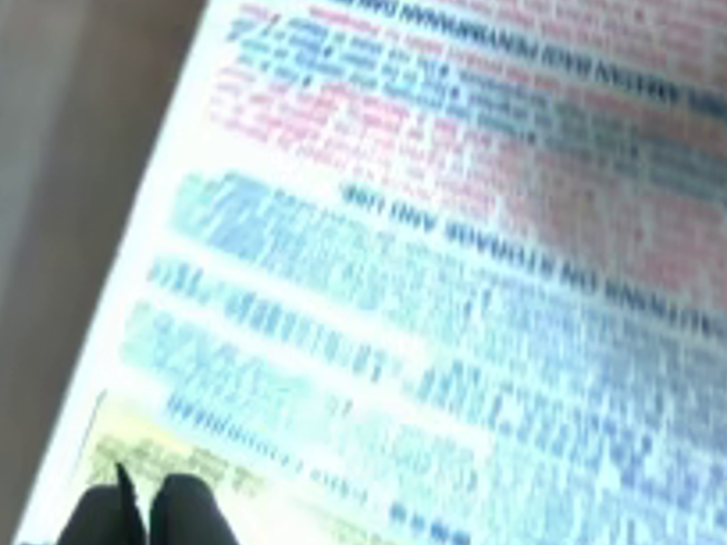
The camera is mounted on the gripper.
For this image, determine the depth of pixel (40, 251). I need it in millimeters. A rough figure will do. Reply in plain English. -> Pixel (40, 251) is at a depth of 216 millimetres.
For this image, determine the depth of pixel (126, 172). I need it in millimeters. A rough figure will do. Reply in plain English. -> Pixel (126, 172) is at a depth of 211 millimetres.
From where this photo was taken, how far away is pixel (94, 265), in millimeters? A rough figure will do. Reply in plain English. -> From the viewpoint of this photo, pixel (94, 265) is 214 millimetres away.
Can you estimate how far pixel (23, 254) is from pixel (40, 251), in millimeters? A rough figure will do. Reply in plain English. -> Between pixel (40, 251) and pixel (23, 254), the distance is 4 millimetres.
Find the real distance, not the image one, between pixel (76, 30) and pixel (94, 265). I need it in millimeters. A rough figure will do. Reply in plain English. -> The estimated distance from pixel (94, 265) to pixel (76, 30) is 45 millimetres.
